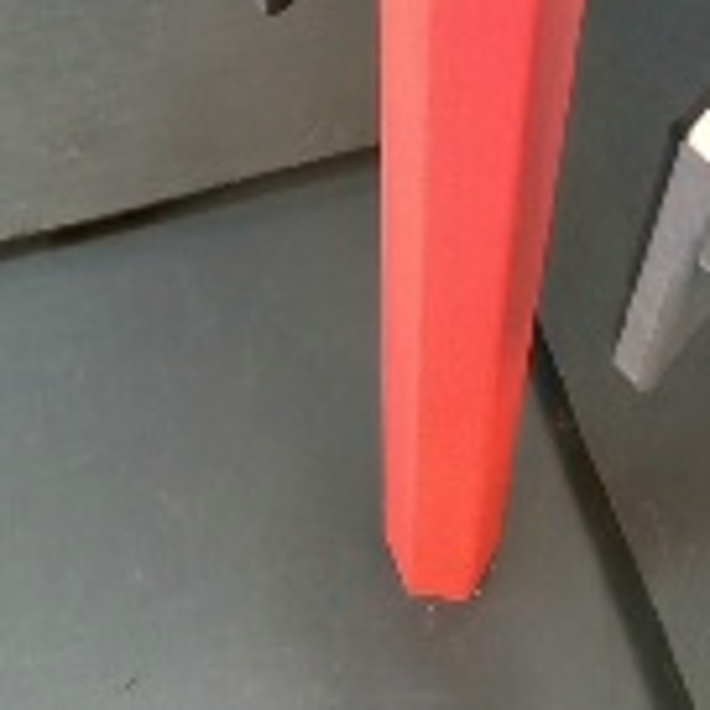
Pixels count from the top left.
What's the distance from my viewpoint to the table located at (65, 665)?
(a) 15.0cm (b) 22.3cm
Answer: (b) 22.3cm
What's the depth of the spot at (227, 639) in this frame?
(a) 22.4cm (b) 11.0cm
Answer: (a) 22.4cm
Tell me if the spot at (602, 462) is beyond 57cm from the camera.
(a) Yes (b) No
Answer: (b) No
